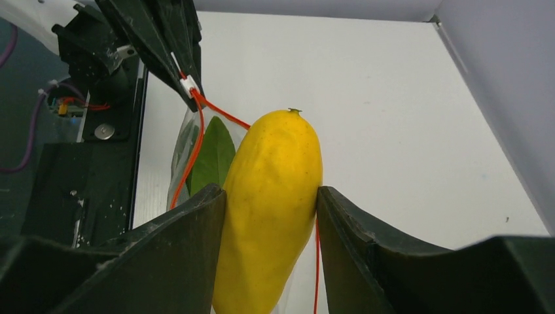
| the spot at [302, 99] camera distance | 561 millimetres |
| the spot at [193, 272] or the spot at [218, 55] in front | the spot at [193, 272] |
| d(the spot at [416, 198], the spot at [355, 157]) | 125 millimetres |
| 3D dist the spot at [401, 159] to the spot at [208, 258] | 490 millimetres |
